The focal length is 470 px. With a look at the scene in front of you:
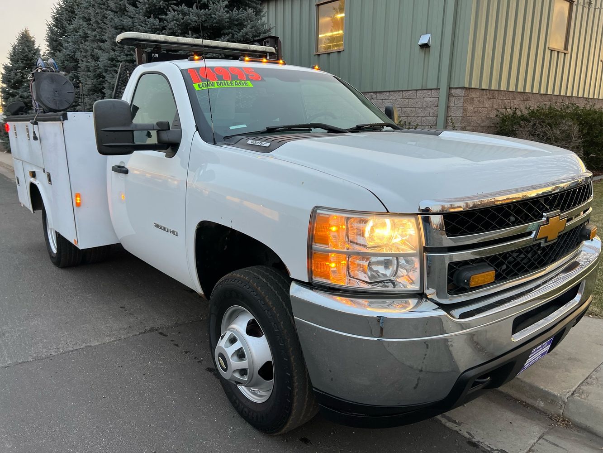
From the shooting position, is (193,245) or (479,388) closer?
(479,388)

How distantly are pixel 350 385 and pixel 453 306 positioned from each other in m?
0.55

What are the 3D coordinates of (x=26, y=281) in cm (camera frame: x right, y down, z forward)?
(-295, 59, 502)

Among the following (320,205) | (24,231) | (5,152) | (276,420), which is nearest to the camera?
(320,205)

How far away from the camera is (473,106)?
8.76 meters

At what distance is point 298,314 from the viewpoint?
207 centimetres

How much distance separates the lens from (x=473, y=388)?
2.04 metres

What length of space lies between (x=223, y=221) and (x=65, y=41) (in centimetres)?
1447

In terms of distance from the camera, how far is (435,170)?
2.04 meters

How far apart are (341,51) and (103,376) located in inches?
361

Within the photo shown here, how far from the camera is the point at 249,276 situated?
2432 millimetres

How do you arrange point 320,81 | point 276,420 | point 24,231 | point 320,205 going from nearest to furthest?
1. point 320,205
2. point 276,420
3. point 320,81
4. point 24,231

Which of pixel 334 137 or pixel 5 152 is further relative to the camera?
pixel 5 152

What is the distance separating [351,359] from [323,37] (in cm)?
1048

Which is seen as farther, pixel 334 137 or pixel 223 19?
pixel 223 19

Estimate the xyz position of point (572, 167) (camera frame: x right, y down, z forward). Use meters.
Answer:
(1.47, -0.32, 2.55)

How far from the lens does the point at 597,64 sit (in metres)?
12.2

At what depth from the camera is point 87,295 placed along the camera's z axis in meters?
4.68

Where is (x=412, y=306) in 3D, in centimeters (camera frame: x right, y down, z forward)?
(45, 32, 190)

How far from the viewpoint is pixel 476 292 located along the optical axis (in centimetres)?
204

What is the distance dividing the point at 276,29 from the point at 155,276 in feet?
30.0

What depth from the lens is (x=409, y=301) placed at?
1.92m

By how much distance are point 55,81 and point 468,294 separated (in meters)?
5.38
